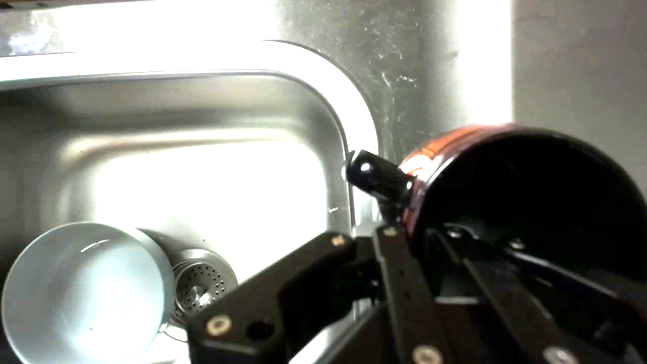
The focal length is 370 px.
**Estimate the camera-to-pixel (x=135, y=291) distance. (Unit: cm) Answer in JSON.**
{"result_cm": 46.4}

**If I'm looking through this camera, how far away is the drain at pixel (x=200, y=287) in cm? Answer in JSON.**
{"result_cm": 48.1}

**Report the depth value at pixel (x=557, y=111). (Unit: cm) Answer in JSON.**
{"result_cm": 31.7}

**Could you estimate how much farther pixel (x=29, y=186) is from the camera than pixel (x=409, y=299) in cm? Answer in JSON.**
{"result_cm": 36.3}

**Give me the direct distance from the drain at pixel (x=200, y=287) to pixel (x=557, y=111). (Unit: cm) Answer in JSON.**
{"result_cm": 44.2}

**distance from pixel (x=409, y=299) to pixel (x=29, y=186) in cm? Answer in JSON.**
{"result_cm": 52.5}

